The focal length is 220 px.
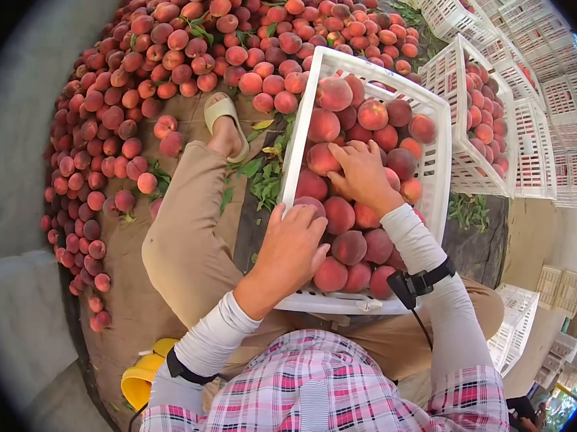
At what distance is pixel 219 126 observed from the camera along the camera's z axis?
1.723 feet

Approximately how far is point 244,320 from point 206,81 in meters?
0.649

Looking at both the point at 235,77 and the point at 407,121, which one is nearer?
the point at 407,121

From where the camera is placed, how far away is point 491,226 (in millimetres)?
728

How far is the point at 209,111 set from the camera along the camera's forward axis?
570 mm

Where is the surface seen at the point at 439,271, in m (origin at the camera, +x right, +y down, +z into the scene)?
(0.219, 0.079, 0.259)

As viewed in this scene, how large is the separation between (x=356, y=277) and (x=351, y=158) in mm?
232

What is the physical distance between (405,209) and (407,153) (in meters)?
0.193

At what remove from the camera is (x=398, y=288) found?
1.046ft

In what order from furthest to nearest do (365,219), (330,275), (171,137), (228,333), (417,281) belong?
(171,137) → (365,219) → (330,275) → (417,281) → (228,333)

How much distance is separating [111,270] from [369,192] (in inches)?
33.13

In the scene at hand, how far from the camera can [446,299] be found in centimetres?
23.3

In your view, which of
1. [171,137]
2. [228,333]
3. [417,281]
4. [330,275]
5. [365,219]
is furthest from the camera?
[171,137]

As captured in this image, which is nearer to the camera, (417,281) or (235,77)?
(417,281)

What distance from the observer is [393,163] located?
43.8 centimetres

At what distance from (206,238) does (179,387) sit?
0.225 m

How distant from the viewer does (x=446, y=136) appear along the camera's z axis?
386 mm

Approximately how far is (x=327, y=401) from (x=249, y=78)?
2.365 feet

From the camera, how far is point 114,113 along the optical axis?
1.513ft

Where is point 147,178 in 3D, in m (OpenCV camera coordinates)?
(-0.418, -0.114, 0.554)

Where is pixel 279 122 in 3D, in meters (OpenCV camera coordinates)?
(-0.028, -0.279, 0.618)

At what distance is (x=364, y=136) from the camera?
48.6 cm

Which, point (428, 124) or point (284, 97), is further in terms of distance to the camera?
point (284, 97)
